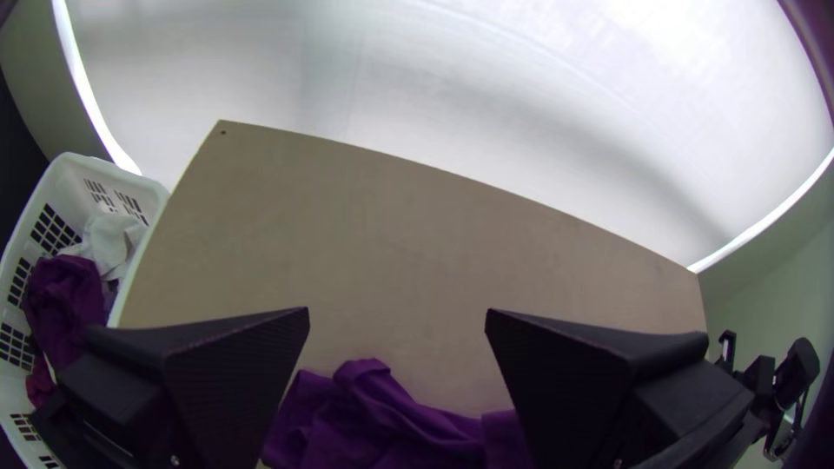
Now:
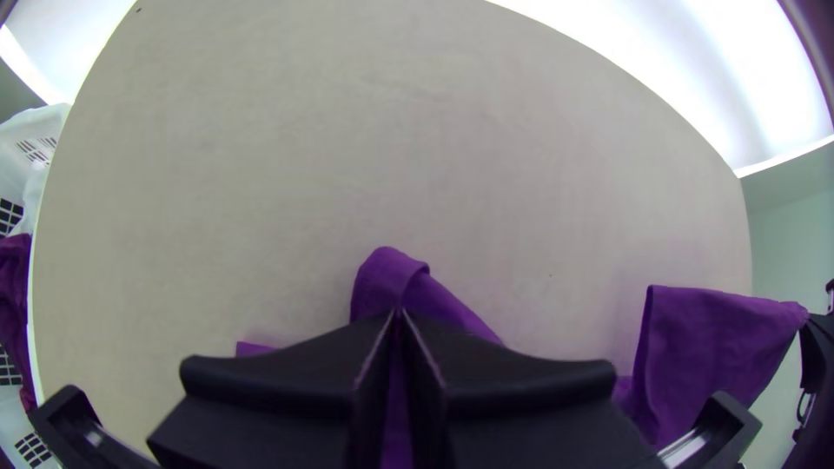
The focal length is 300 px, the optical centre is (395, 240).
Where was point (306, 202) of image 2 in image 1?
[342, 306]
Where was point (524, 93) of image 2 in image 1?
[470, 249]
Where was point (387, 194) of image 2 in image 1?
[383, 307]
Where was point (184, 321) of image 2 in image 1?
hidden
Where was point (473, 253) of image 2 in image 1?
[425, 341]
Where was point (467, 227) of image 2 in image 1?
[424, 328]
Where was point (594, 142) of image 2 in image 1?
[518, 276]
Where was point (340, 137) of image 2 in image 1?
[362, 274]
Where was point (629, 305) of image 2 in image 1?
hidden
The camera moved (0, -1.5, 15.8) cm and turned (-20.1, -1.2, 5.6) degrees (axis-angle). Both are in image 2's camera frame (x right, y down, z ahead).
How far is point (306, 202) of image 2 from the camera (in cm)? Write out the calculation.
In image 1: (342, 306)
Lens distortion: small
Corrected for the turn = (342, 306) rotated by (20.1, 1.2, -5.6) degrees = (351, 204)
Parallax in x = 351 - 306 = 45 px
Pixels from centre = 351 - 395 = -44 px
Depth = (focal length * move right - pixels from centre * move ahead) / parallax = (300 * 0 - (-44) * 15.8) / 45 = (0 - (-695.2)) / 45 = 695.2 / 45 = 15.4 cm
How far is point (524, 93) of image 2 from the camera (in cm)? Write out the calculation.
In image 1: (470, 249)
Lens distortion: too large to triangulate
Depth: about 19.5 cm
